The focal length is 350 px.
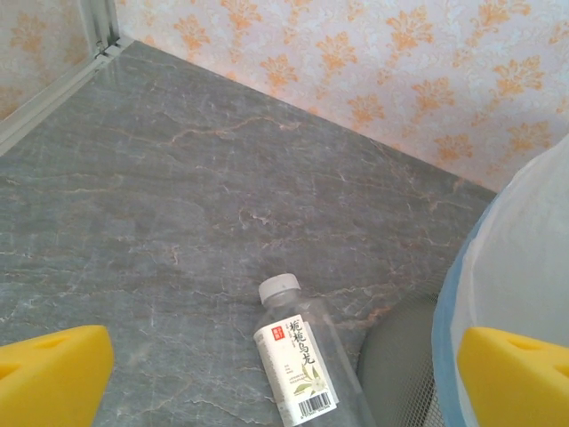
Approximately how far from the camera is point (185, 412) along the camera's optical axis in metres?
0.30

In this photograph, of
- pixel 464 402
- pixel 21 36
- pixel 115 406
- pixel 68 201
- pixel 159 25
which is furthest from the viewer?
pixel 159 25

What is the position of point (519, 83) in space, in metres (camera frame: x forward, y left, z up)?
(0.425, -0.294, 0.161)

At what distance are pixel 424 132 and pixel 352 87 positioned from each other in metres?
0.13

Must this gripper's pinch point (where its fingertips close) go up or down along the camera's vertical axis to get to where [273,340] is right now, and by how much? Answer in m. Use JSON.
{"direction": "down", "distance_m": 0.075}

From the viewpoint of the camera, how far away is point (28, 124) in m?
0.42

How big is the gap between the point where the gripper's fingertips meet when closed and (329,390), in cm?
22.9

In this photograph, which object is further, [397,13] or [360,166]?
[360,166]

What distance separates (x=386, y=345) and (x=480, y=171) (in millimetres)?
339

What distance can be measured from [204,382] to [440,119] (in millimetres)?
449

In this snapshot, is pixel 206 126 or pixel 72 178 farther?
pixel 206 126

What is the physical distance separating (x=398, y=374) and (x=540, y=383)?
279mm

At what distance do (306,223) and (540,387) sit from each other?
1.198ft

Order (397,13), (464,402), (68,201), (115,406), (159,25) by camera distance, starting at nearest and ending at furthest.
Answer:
(464,402), (115,406), (68,201), (397,13), (159,25)

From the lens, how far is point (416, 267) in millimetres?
434

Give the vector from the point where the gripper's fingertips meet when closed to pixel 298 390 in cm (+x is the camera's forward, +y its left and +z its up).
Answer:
(19.0, -1.4, -10.8)

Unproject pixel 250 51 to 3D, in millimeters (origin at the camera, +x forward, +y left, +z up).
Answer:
(510, 44, 239)

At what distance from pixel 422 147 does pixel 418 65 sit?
5.18 inches

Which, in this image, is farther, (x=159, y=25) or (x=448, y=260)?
(x=159, y=25)

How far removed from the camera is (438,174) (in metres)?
0.54

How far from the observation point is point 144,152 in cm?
43.0

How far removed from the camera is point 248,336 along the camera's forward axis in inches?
13.54

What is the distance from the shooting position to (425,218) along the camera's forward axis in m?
0.48

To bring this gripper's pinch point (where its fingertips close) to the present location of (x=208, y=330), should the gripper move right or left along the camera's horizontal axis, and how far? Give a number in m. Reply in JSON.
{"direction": "left", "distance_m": 0.071}

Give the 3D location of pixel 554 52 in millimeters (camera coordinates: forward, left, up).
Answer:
(390, -308, 182)

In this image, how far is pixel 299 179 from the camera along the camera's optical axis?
466 mm

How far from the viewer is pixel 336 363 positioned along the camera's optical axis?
13.69 inches
